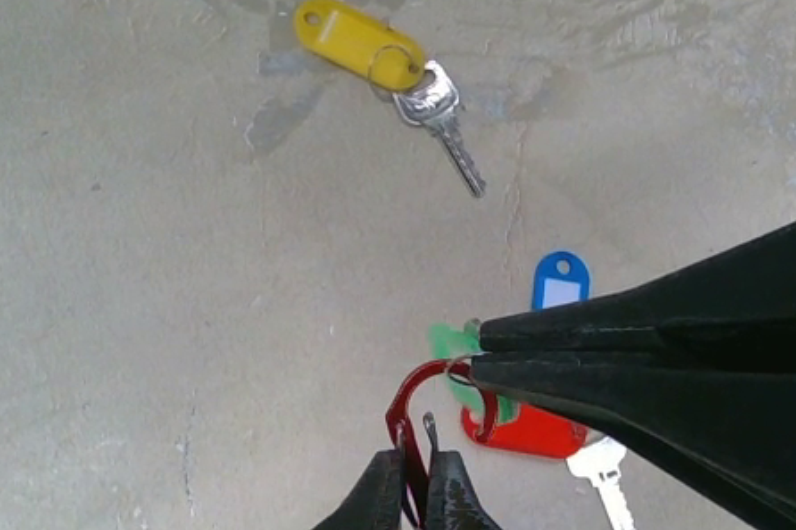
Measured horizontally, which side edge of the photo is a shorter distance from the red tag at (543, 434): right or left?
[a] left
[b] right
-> b
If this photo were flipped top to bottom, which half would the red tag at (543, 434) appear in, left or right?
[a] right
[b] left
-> a
